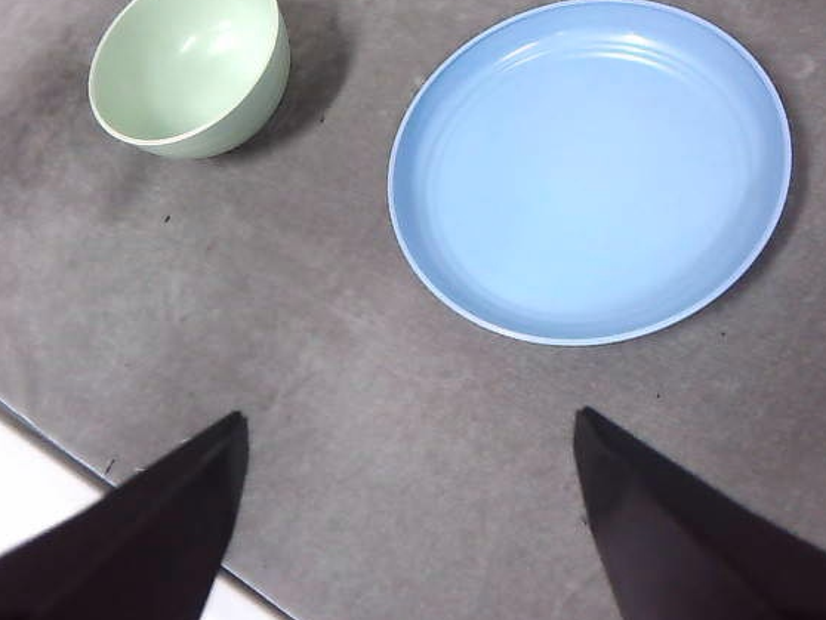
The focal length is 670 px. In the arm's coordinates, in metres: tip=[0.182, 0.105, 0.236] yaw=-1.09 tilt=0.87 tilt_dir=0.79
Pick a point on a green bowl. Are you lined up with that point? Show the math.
Green bowl: pixel (187, 77)
Going straight down, the gripper lands at: (566, 529)
Error right in the picture ~ -0.232 m
Error up in the picture ~ 0.303 m
Picture right, in the arm's axes = (cos(yaw), sin(yaw)) = (cos(-1.09), sin(-1.09)) = (0.462, -0.887)
Picture up, in the arm's axes = (-sin(yaw), cos(yaw)) = (0.887, 0.462)
Move = error right * picture right + error up * picture up = -0.232 * (0.462, -0.887) + 0.303 * (0.887, 0.462) = (0.162, 0.346) m
Target = tip + move = (0.182, 0.105) + (0.162, 0.346) = (0.344, 0.451) m
Length of the move = sqrt(0.162**2 + 0.346**2) = 0.382 m
Lined up (within 0.02 m)? 0.382 >= 0.02, so no
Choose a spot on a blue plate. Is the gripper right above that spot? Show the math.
Blue plate: pixel (592, 159)
Going straight down, the gripper lands at: (566, 529)
Error right in the picture ~ 0.035 m
Error up in the picture ~ 0.187 m
Picture right, in the arm's axes = (cos(yaw), sin(yaw)) = (cos(-1.09), sin(-1.09)) = (0.462, -0.887)
Picture up, in the arm's axes = (-sin(yaw), cos(yaw)) = (0.887, 0.462)
Move = error right * picture right + error up * picture up = 0.035 * (0.462, -0.887) + 0.187 * (0.887, 0.462) = (0.182, 0.055) m
Target = tip + move = (0.182, 0.105) + (0.182, 0.055) = (0.364, 0.160) m
Length of the move = sqrt(0.182**2 + 0.055**2) = 0.190 m
Lined up (within 0.02 m)? 0.190 >= 0.02, so no
